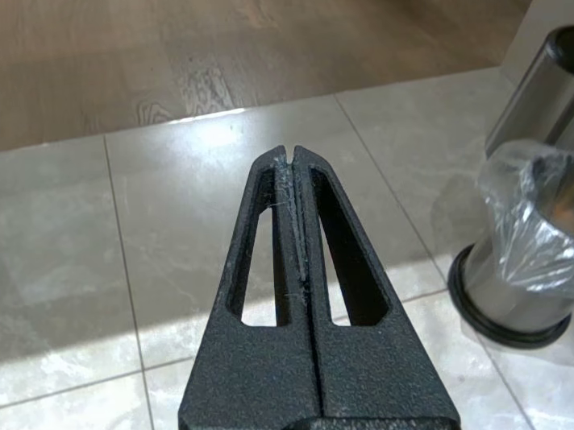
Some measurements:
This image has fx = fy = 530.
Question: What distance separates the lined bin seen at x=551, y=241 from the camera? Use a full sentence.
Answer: The lined bin seen at x=551, y=241 is at a depth of 79 cm.

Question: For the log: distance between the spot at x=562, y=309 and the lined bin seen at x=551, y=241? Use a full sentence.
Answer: distance from the spot at x=562, y=309 to the lined bin seen at x=551, y=241 is roughly 23 cm

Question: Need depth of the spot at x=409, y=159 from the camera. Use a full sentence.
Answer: From the lens, the spot at x=409, y=159 is about 132 cm away.

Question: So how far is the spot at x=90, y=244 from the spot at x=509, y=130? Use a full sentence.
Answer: The spot at x=509, y=130 lies at a distance from the spot at x=90, y=244 of about 97 cm.

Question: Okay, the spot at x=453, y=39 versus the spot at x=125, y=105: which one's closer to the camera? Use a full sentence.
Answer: Comparing the spot at x=453, y=39 with the spot at x=125, y=105, the nearer to the camera is the spot at x=125, y=105.

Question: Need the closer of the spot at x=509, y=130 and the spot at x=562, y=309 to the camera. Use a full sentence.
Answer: From the camera's viewpoint, the closer of the spot at x=509, y=130 and the spot at x=562, y=309 is the spot at x=562, y=309.

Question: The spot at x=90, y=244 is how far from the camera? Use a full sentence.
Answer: In this image, the depth of the spot at x=90, y=244 is roughly 107 cm.

